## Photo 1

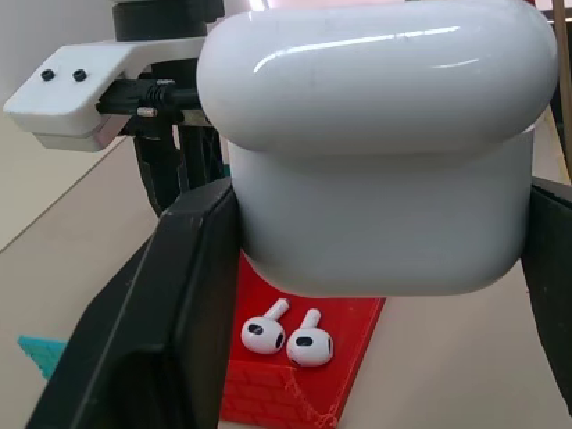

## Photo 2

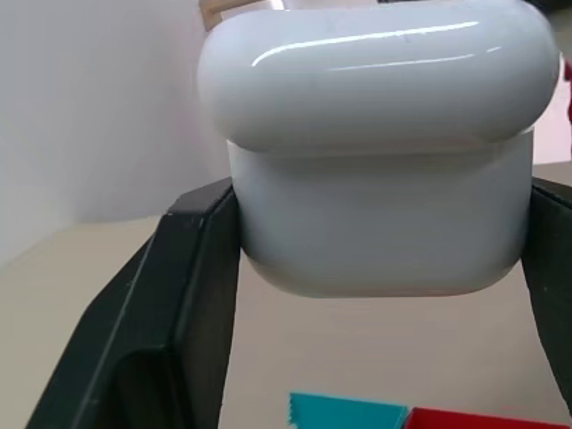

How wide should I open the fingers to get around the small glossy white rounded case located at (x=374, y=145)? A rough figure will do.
5 cm
